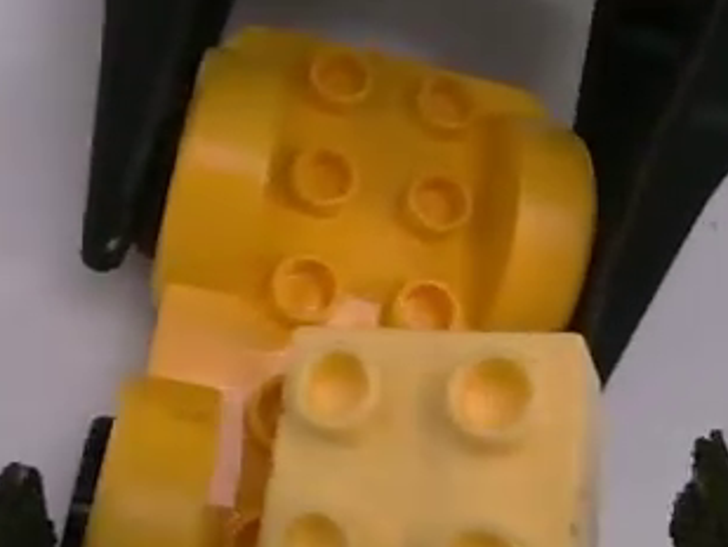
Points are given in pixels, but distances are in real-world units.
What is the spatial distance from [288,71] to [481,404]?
0.192 feet

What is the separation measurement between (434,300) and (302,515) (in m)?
0.05

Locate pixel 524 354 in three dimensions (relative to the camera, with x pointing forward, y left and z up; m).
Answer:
(0.083, -0.014, -0.007)

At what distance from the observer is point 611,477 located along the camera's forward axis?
5.87 inches

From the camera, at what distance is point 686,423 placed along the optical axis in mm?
156

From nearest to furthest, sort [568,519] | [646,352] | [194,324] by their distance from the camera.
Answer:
[568,519] < [194,324] < [646,352]

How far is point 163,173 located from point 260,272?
1.9 cm

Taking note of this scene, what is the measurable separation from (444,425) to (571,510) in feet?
0.04

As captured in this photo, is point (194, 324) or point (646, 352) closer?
point (194, 324)

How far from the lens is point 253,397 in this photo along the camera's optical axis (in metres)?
0.11

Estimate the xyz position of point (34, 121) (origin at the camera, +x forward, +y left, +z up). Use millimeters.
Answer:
(140, 51, 24)

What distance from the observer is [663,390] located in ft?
0.51

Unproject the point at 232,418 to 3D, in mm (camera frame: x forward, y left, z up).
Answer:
(106, 15, -16)

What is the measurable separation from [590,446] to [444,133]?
54 millimetres

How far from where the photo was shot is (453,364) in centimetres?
8.4

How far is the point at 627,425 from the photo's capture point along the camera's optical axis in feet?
0.50

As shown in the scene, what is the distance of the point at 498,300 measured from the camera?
4.58 inches

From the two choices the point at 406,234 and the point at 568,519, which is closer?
the point at 568,519

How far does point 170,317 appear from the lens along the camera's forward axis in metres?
0.11

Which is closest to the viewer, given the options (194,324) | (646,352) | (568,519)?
(568,519)

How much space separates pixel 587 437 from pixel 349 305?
0.136 feet

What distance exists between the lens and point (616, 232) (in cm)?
11.8

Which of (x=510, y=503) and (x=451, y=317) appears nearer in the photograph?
(x=510, y=503)
